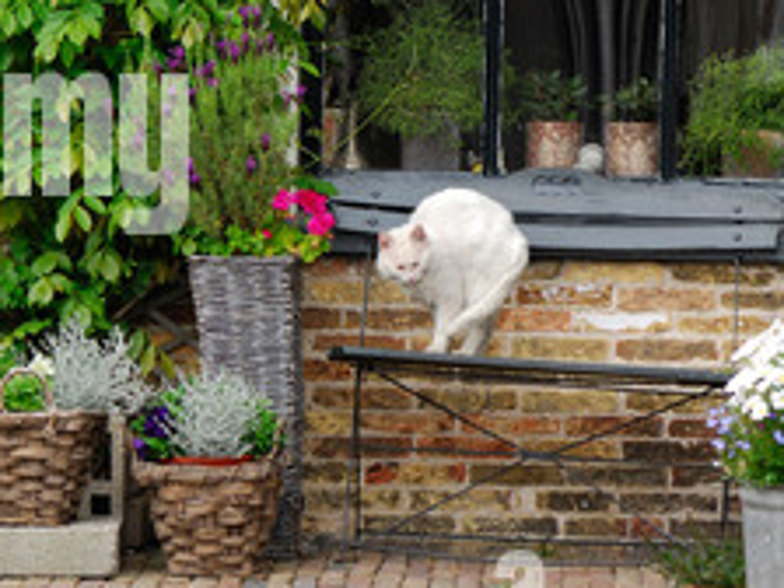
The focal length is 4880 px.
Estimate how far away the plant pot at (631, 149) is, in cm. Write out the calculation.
Edge pixels: (631, 121), (631, 179)
Actual span: about 16.8 cm
Span in pixels = 179 - 121 = 58 px
Depth = focal length * actual span / span in pixels = 4880 * 16.8 / 58 = 1413.5 cm
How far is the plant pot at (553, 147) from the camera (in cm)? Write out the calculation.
Edge pixels: (524, 143), (582, 143)
Actual span: about 17.0 cm
Span in pixels = 582 - 524 = 58 px
Depth = focal length * actual span / span in pixels = 4880 * 17.0 / 58 = 1430.3 cm
